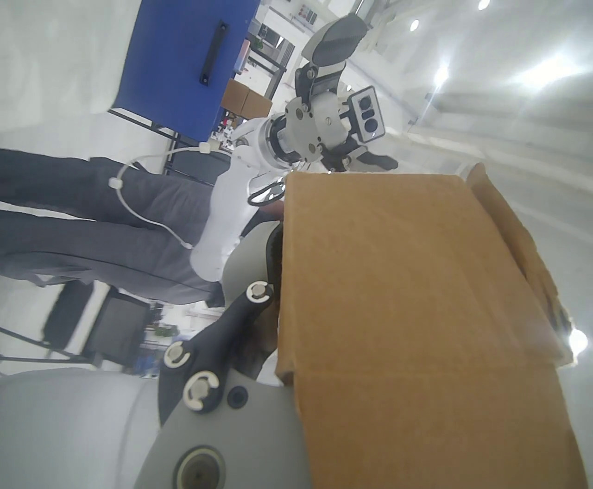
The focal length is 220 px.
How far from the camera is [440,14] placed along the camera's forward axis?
400.8 cm

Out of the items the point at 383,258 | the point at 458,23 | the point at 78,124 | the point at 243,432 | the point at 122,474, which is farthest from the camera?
the point at 458,23

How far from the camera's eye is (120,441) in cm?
24.1

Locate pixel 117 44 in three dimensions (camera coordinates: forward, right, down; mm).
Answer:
(353, -299, -351)

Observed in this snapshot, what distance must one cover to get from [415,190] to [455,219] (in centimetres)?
2.0

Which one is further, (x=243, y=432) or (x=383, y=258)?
(x=383, y=258)

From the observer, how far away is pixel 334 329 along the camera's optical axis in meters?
0.06

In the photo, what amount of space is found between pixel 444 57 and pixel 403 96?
1.00 meters

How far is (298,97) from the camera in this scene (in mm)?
228

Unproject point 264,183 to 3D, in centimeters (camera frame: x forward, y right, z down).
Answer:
(36.7, -3.9, -10.2)

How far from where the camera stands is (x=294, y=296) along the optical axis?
6.6cm

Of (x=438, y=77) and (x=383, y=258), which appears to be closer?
(x=383, y=258)

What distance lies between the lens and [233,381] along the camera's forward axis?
61mm

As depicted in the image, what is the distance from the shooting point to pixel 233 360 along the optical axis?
6.7cm

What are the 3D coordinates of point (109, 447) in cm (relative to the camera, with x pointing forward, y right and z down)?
(23.2, -20.8, 23.5)

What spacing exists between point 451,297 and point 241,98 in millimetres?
813

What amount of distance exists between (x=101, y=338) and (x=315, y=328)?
1.92 m

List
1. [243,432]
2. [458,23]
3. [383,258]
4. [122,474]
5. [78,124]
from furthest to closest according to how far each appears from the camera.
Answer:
[458,23], [78,124], [122,474], [383,258], [243,432]

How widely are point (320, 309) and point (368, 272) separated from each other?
0.02 meters

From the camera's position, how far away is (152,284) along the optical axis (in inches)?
27.03

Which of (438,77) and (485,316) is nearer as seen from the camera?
(485,316)

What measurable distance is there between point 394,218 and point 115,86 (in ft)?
1.90

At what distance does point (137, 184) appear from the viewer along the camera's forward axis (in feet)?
2.27
